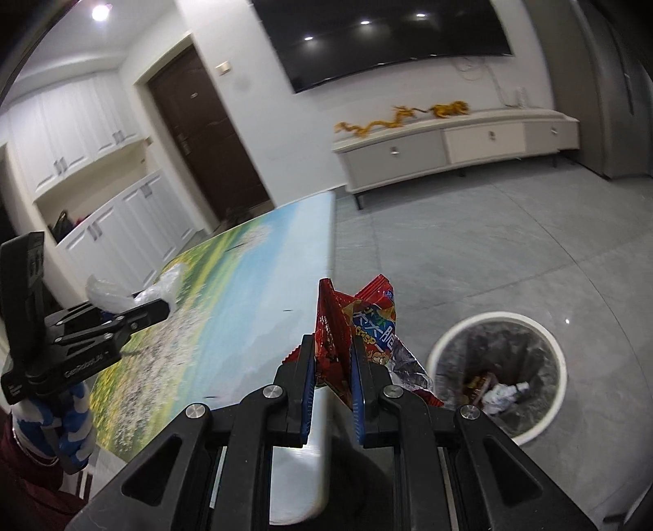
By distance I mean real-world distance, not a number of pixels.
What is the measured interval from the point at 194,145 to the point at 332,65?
172.9 centimetres

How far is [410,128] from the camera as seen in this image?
1170mm

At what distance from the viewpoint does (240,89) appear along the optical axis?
1257 mm

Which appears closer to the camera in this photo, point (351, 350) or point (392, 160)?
point (351, 350)

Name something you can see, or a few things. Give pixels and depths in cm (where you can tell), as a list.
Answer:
- grey tiled floor (510, 253): 79.5 cm
- bin (559, 360)
- bag (110, 296)
- table (253, 286): 36.7 cm
- red snack wrapper (359, 327): 13.5 cm

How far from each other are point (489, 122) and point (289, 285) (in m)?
1.516

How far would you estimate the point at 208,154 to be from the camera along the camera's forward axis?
2.137 m

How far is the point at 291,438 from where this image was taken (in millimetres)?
65

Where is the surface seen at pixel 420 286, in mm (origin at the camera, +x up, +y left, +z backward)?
(-28, -316, -862)

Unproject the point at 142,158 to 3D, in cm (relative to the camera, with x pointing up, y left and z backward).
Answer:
(127.7, 202.2, -187.9)

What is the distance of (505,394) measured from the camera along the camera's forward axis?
33.1 cm

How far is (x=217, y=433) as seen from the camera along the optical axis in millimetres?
62

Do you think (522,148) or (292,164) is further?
(292,164)

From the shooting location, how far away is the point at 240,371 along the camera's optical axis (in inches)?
9.71

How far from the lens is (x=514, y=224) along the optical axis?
90.2 cm

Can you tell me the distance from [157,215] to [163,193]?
10.26 inches

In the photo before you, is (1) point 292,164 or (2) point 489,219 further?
(1) point 292,164

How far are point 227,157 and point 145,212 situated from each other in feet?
3.194
